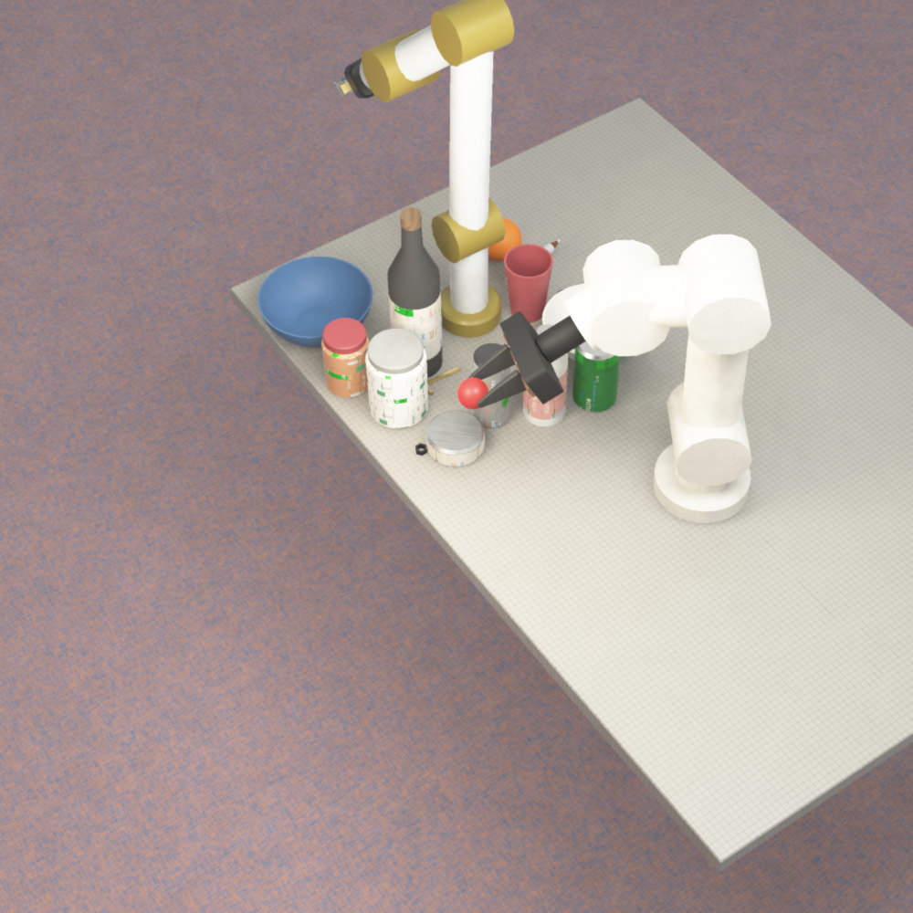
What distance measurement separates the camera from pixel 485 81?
2.37 meters

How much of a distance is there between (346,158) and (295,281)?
1339mm

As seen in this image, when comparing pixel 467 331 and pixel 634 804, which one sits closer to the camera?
pixel 467 331

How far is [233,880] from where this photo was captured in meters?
2.90

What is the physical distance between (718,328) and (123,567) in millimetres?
1504

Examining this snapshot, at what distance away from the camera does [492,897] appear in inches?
113.05

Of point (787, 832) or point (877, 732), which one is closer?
point (877, 732)

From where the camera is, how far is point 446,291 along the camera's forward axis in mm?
2748

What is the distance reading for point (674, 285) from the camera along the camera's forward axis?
2.23 meters

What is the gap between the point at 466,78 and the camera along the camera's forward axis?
7.738 feet

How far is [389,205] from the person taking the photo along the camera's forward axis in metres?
3.94

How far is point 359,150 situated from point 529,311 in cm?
146.0

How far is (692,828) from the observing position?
7.182ft

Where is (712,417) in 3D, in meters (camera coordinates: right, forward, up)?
(0.341, 2.358, 0.052)

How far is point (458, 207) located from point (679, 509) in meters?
0.54

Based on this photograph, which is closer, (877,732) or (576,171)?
(877,732)

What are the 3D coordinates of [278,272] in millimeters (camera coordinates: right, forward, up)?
(-276, 2750, 286)

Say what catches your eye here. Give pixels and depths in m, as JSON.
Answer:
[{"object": "hex key", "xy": [441, 377], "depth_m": 2.671}]
